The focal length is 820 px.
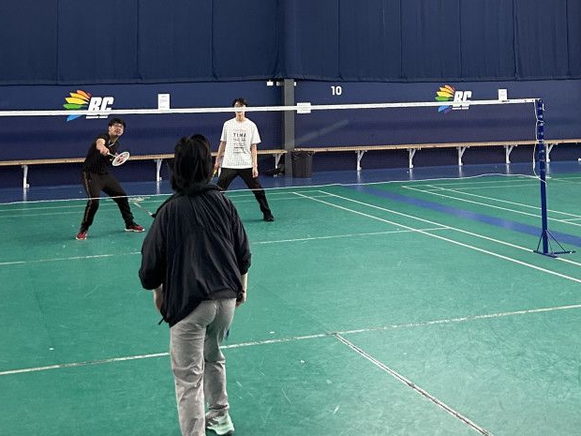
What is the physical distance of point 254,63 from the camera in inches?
982

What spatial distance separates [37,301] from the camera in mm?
8790

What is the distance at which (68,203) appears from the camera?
732 inches

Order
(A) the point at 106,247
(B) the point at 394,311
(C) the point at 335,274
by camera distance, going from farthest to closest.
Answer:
(A) the point at 106,247
(C) the point at 335,274
(B) the point at 394,311

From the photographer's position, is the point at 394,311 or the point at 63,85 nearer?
the point at 394,311

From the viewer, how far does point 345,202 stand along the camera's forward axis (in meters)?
17.6

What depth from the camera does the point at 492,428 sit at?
4.79m

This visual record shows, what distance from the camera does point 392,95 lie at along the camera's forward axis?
86.8 feet

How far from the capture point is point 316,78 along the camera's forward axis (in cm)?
2549

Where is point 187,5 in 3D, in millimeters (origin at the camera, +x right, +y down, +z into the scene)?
(-2997, -6250, 24321)

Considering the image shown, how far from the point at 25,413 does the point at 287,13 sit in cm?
2061

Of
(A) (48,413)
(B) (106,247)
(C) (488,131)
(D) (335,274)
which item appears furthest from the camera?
(C) (488,131)

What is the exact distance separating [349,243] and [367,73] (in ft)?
49.4

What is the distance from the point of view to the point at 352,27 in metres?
25.8

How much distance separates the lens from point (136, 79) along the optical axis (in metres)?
24.0

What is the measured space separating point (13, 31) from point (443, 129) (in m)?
13.5

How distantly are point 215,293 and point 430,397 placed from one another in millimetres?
1803

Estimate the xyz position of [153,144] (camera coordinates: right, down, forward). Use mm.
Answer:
(-3993, -2138, 24295)

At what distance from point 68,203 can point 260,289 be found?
420 inches

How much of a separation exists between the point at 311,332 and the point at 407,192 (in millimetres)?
12177

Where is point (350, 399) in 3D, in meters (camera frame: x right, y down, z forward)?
(0.40, 1.21, 5.40)

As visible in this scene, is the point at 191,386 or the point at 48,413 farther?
the point at 48,413
